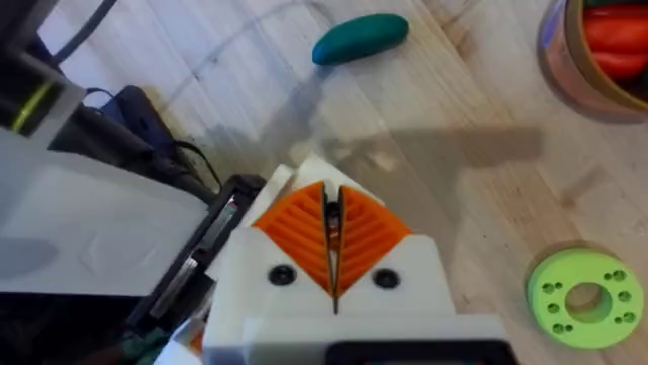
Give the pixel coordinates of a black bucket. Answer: Black bucket not visible
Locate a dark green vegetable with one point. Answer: [360, 38]
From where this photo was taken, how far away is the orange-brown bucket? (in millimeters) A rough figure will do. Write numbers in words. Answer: Two hundred eighty-eight millimetres
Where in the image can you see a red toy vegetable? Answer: [613, 29]
